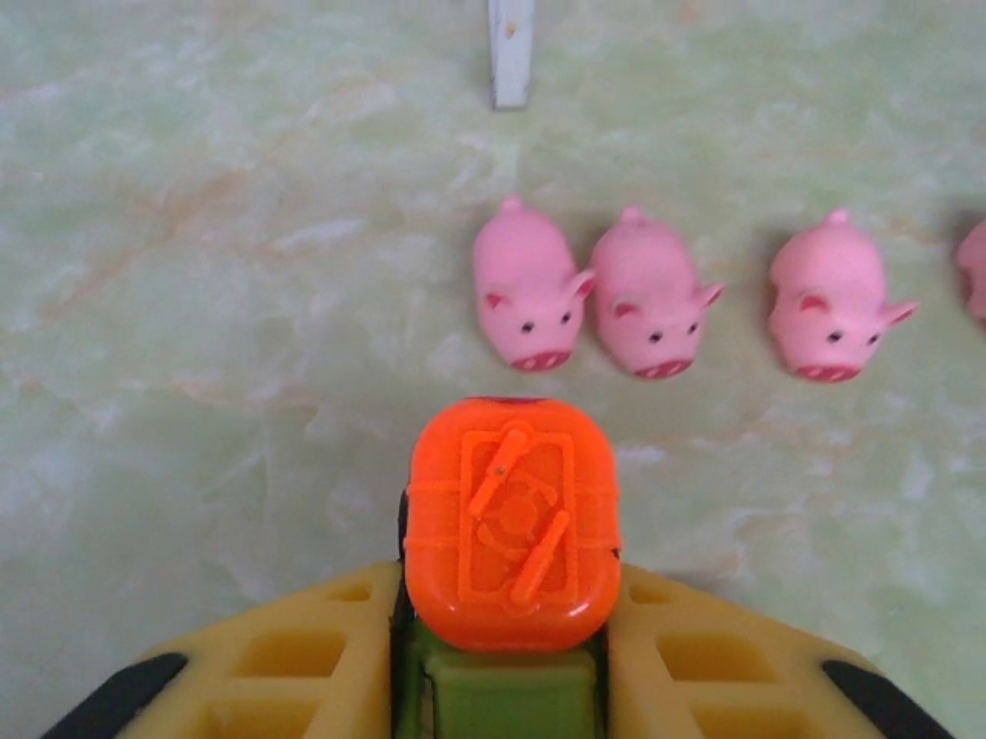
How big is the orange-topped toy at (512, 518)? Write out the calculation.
Actual size ≈ 2.8 cm
Edges: (512, 401), (512, 652)
Size in the image = 652 − 401 = 251 px
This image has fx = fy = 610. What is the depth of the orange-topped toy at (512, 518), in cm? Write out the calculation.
Distance = focal length × actual size ÷ size in the image = 610 × 2.8 ÷ 251 = 6.8 cm
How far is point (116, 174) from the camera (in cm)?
20.8
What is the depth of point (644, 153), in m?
0.218
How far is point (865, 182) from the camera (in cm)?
21.6
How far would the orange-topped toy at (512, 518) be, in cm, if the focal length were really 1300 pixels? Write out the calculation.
Distance = focal length × actual size ÷ size in the image = 1300 × 2.8 ÷ 251 = 14.5 cm
